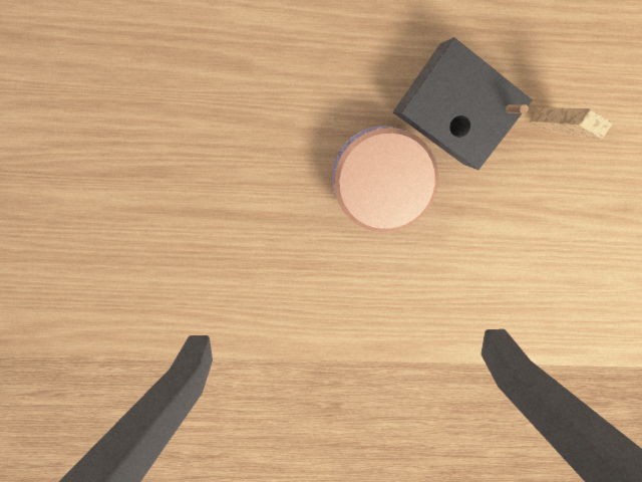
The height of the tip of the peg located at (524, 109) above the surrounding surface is 1.0 inches.
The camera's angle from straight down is 17 deg.
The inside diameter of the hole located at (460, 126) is 0.6 inches.
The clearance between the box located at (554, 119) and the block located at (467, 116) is 0.9 inches.
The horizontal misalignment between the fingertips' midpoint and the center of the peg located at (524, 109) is 6.5 inches.
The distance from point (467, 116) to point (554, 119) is 2.7 inches.
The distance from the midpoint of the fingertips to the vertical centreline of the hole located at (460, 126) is 5.0 inches.
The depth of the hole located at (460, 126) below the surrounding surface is 1.1 inches.
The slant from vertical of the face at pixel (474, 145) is 90 deg.
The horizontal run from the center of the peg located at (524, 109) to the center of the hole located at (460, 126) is 1.5 inches.
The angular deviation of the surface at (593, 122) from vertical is 90 deg.
